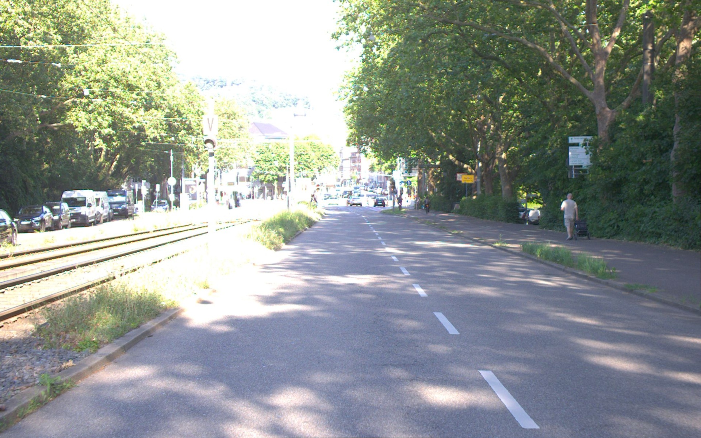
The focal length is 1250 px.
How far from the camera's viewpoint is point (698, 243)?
33.6 meters

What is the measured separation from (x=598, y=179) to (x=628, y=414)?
40.1 m

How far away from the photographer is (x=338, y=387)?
1052 centimetres

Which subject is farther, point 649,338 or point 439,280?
point 439,280

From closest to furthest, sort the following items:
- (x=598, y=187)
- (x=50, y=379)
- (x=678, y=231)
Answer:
1. (x=50, y=379)
2. (x=678, y=231)
3. (x=598, y=187)

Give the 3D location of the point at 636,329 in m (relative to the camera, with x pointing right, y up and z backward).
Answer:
(3.67, -1.45, -15.90)

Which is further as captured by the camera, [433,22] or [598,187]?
[598,187]

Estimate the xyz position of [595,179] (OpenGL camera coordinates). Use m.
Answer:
(10.34, 1.48, -52.31)

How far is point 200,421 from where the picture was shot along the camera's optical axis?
8839mm

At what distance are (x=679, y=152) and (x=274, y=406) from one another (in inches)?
1222

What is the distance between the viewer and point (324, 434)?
8.38 meters

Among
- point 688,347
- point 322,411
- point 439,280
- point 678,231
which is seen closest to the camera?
point 322,411

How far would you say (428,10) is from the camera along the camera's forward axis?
47.0 metres

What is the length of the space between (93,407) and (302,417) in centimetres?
164

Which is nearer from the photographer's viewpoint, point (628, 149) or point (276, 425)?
point (276, 425)

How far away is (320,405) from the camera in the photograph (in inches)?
379

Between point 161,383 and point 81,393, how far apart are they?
2.85 ft

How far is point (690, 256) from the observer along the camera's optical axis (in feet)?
104

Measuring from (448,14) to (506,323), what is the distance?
3091cm

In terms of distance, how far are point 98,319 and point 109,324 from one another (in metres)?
0.25

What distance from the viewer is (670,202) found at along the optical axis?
124ft

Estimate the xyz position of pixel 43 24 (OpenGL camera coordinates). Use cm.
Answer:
(-1481, 916, -6076)

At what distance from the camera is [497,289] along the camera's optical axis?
22793mm
